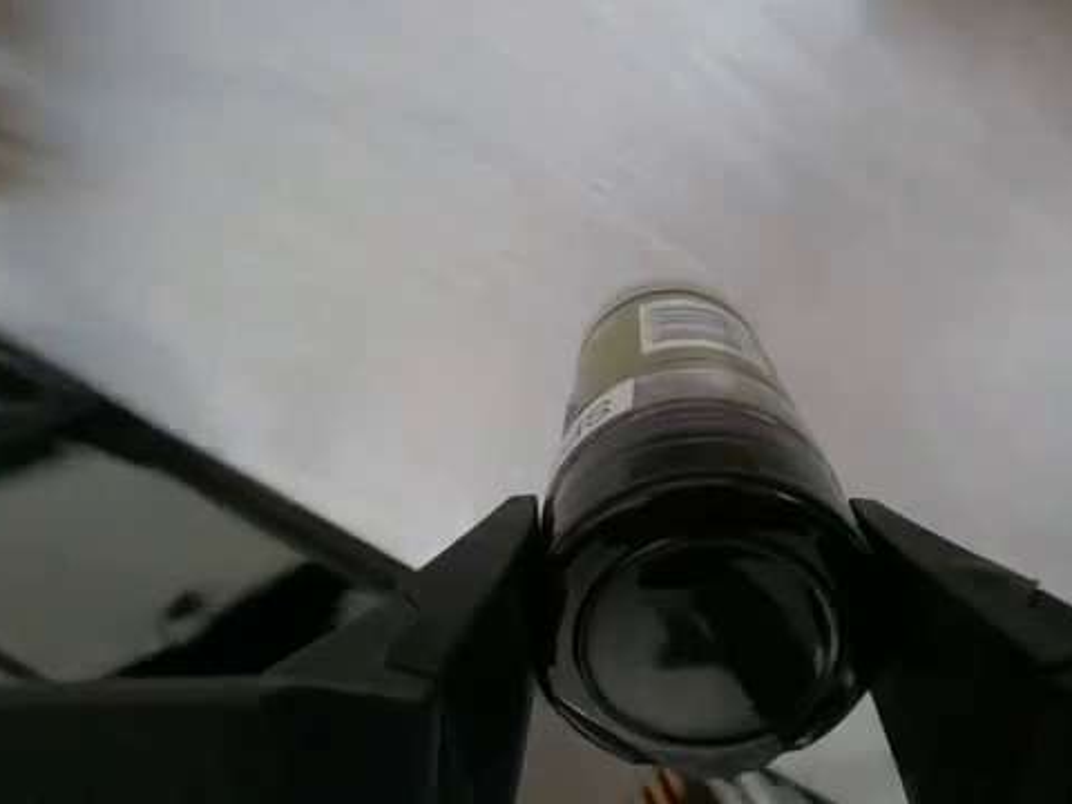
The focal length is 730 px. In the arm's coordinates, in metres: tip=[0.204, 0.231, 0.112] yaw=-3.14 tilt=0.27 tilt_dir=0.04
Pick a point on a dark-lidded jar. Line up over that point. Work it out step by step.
Dark-lidded jar: pixel (684, 479)
Spot straight below the gripper: (696, 530)
Error right in the picture ≈ 0.001 m
Error up in the picture ≈ 0.019 m
Picture right, in the arm's axes = (cos(yaw), sin(yaw)) = (cos(-3.14), sin(-3.14)) = (-1.000, -0.002)
Picture up, in the arm's axes = (-sin(yaw), cos(yaw)) = (0.002, -1.000)
Move = error right × picture right + error up × picture up = 0.001 × (-1.000, -0.002) + 0.019 × (0.002, -1.000) = (-0.001, -0.019) m
Goal = tip + move = (0.204, 0.231) + (-0.001, -0.019) = (0.203, 0.212) m
Length of the move = √((-0.001)² + (-0.019)²) = 0.019 m
Lined up already (within 0.02 m)? 0.019 < 0.02, so yes
